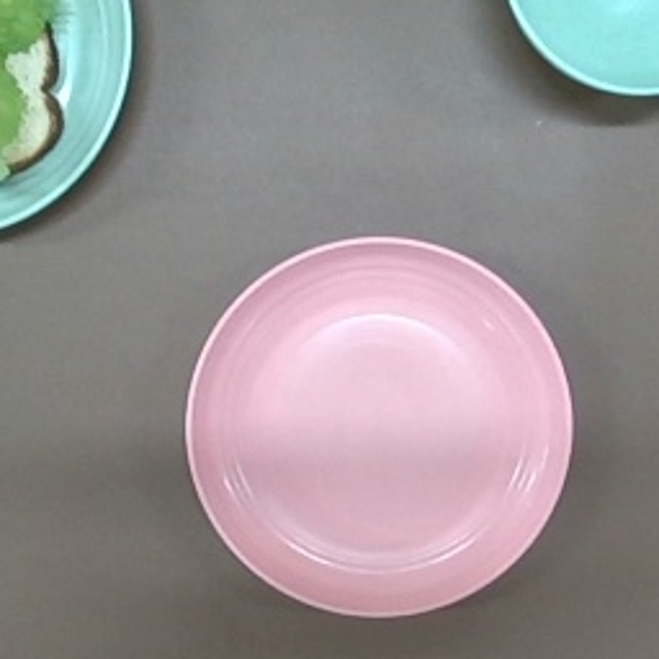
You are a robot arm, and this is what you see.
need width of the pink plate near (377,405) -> 196 mm.
